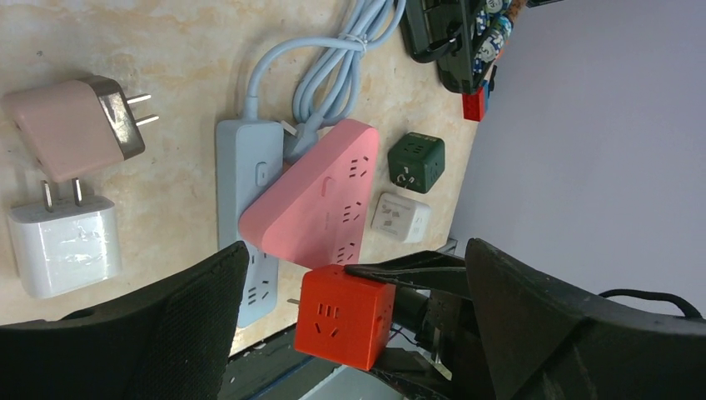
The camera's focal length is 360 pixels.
Question: If you measured from the camera, would the white charger @ x=62, y=245 or the green cube @ x=415, y=161 be closer? Answer in JSON.
Answer: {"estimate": "white charger"}

Question: Can I get the width of the green cube @ x=415, y=161 (inches)? Answer in JSON.
Answer: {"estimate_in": 3.2}

Question: Camera-to-blue-grey strip range (inches)? Answer in JSON.
Answer: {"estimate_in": 10.0}

Question: the white cube @ x=400, y=217, width
(Unit: inches) Answer in JSON.
Answer: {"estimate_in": 2.9}

Question: Depth estimate for the white cube @ x=400, y=217, please. (Unit: inches) Answer in JSON.
Answer: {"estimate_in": 18.5}

Question: What depth would a depth sensor at the camera report for the red cube @ x=345, y=317 (inches)? Answer in JSON.
Answer: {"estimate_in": 10.0}

Question: how far the pink charger @ x=71, y=125 from the red cube @ x=345, y=317
(Unit: inches) Answer in JSON.
Answer: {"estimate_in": 7.6}

Question: Guess how far the pink charger @ x=71, y=125 is from the lens. (Unit: inches) Answer in JSON.
Answer: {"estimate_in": 6.6}

